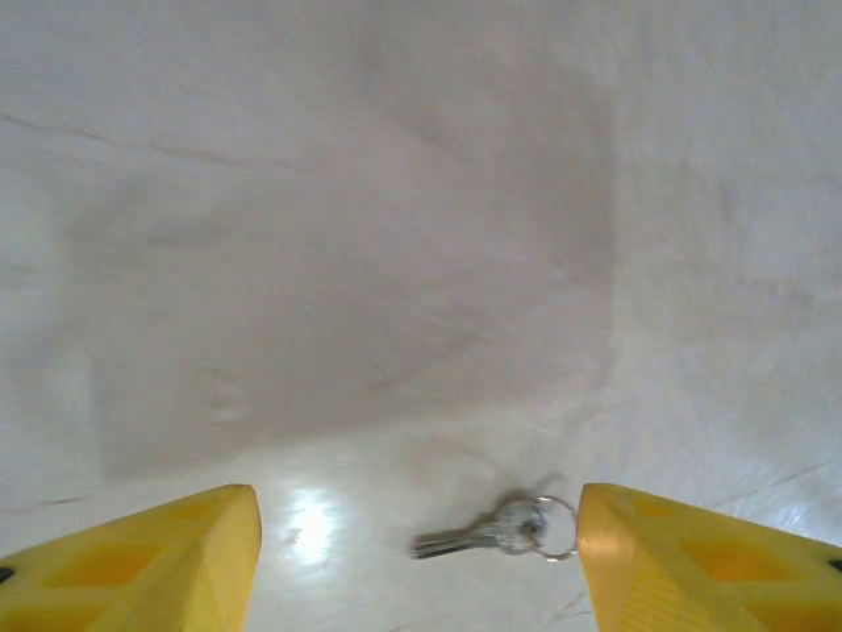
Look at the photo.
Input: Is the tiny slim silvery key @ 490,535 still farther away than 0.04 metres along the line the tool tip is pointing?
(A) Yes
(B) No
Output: B
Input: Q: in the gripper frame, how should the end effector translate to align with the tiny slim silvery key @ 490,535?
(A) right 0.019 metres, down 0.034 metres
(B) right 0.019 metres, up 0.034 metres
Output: A
